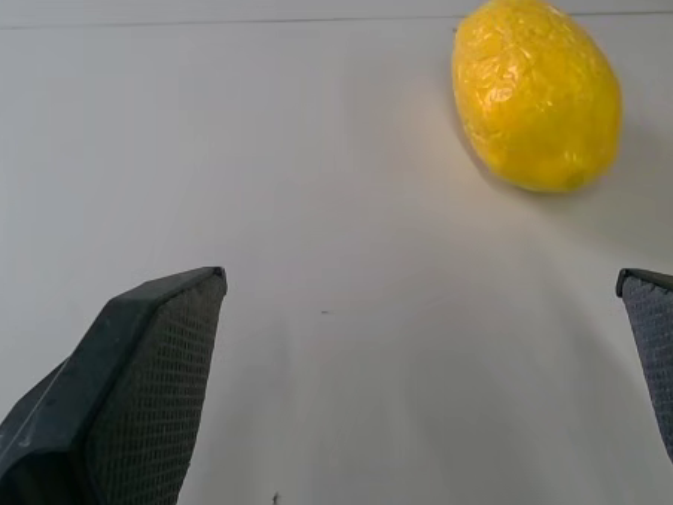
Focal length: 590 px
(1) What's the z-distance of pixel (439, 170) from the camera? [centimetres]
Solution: Around 19.8cm
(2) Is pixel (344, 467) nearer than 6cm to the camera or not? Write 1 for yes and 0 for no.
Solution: 0
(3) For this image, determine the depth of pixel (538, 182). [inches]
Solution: Around 7.1in
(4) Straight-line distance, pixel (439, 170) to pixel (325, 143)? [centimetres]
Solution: Around 4.1cm
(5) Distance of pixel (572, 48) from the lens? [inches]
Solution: Around 6.7in
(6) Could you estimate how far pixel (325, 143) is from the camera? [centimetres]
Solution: Around 20.6cm
